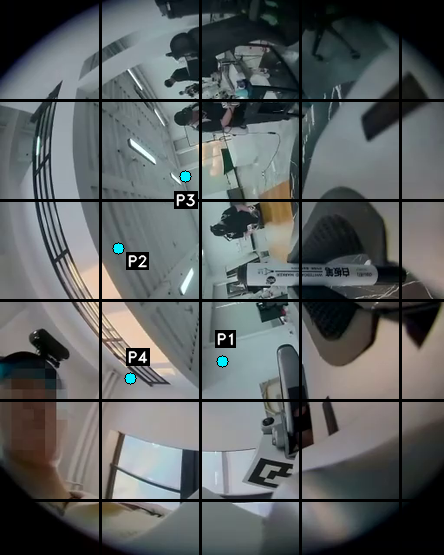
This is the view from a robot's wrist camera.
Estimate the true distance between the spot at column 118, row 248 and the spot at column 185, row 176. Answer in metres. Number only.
5.63

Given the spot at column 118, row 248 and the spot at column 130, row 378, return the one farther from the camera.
spot at column 130, row 378

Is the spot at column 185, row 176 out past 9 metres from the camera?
no

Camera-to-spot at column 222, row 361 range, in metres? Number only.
2.92

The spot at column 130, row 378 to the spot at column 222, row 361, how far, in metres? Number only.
2.71

